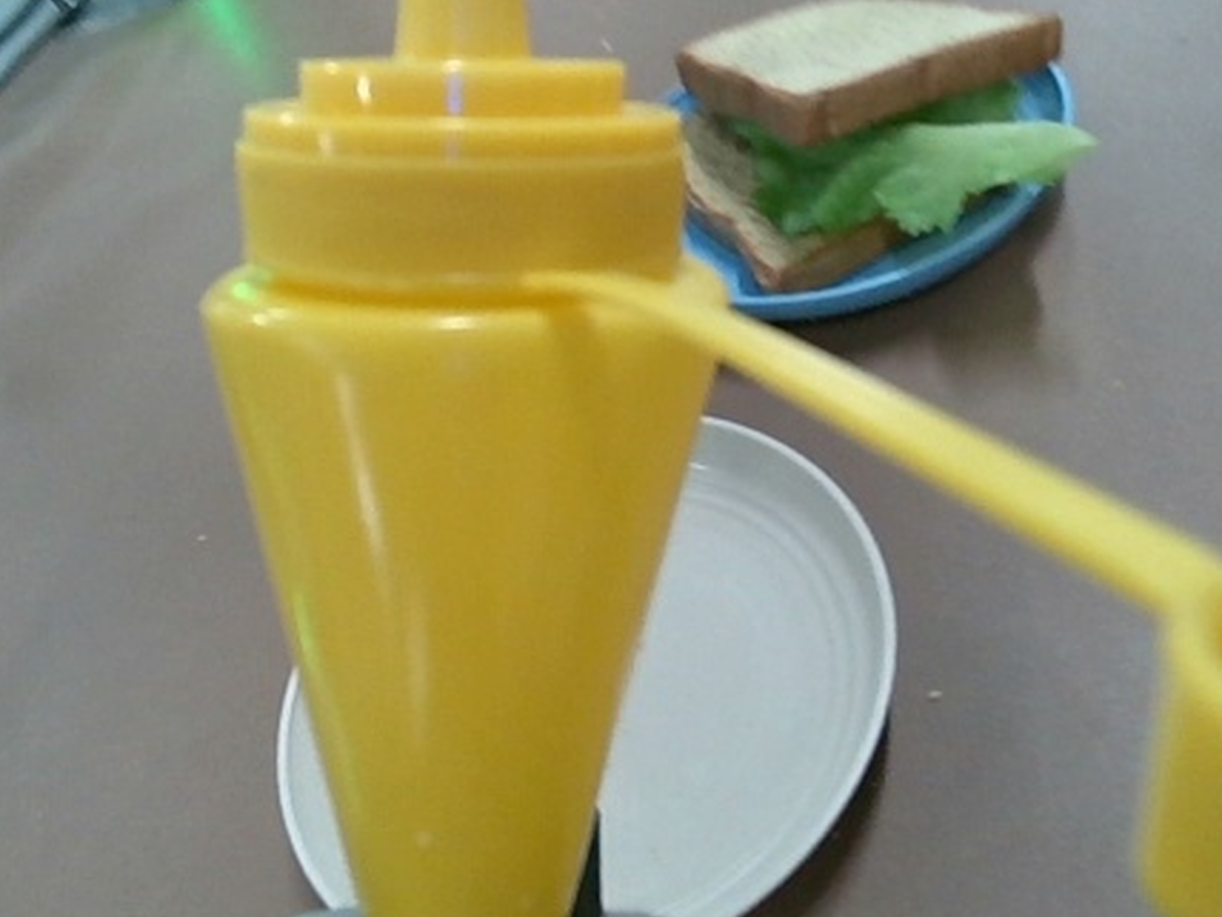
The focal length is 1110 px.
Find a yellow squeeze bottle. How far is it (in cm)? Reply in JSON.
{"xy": [466, 444], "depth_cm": 8.9}
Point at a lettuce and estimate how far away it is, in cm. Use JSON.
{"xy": [915, 167], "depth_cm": 39.2}
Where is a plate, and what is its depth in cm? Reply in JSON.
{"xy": [763, 667], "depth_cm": 33.4}
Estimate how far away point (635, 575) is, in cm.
10.1
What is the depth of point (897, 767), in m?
0.308
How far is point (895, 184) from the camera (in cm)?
39.7
